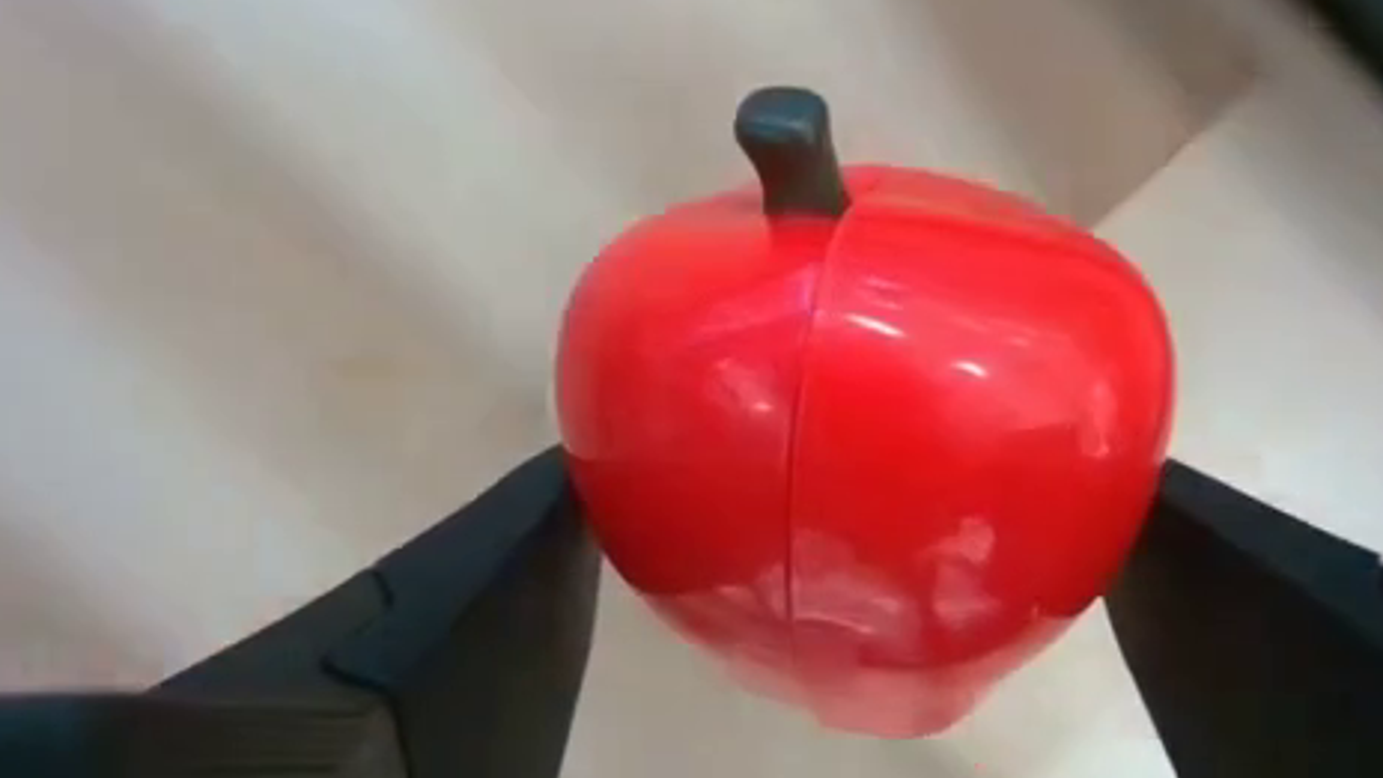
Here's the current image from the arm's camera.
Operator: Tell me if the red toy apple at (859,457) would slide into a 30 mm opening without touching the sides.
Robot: no
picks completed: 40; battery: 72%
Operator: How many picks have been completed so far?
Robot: 40 picks
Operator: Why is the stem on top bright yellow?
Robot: It's not yellow; the stem is dark.
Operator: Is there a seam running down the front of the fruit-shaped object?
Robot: Yes, a seam runs down its front.
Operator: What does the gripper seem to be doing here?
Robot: Gripping a toy apple
